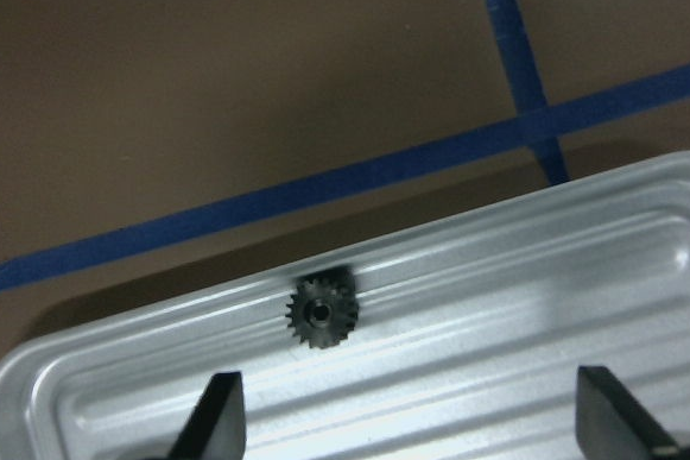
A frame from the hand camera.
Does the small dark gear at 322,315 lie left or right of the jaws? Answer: left
